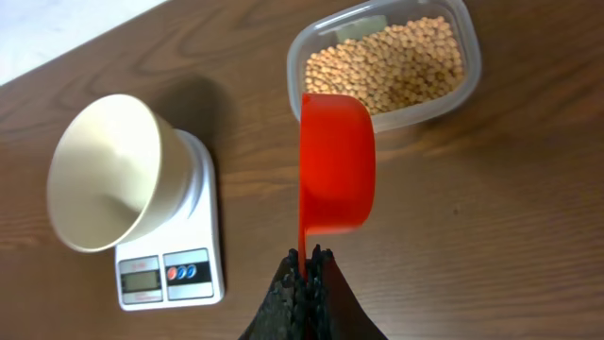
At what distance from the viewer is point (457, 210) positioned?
28.1cm

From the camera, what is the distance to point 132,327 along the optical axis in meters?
0.389

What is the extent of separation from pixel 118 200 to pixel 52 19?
0.353 meters

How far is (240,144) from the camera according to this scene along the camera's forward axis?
385mm

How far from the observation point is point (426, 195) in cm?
29.3

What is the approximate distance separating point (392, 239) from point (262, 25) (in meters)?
0.316

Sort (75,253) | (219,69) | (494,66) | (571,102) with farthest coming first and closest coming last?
1. (75,253)
2. (219,69)
3. (494,66)
4. (571,102)

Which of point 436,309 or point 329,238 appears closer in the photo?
point 436,309

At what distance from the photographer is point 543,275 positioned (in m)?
0.248

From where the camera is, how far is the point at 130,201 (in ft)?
1.271

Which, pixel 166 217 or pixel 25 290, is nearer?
pixel 166 217

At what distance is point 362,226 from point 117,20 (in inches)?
20.75

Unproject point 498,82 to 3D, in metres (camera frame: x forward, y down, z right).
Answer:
(0.290, -0.082, 0.190)

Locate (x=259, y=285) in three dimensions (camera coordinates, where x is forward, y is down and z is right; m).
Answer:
(0.337, 0.129, -0.044)

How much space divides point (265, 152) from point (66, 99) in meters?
0.428

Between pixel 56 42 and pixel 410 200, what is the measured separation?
2.147 feet

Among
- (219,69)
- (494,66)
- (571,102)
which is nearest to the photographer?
(571,102)

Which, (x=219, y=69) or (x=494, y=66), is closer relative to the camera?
(x=494, y=66)

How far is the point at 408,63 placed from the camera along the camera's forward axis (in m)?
0.270

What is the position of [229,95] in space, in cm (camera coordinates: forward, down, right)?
(40.7, -9.6, -9.2)

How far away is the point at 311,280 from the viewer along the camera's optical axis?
2.90 inches

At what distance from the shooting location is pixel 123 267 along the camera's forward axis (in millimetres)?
385

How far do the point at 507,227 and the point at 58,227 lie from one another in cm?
44.4
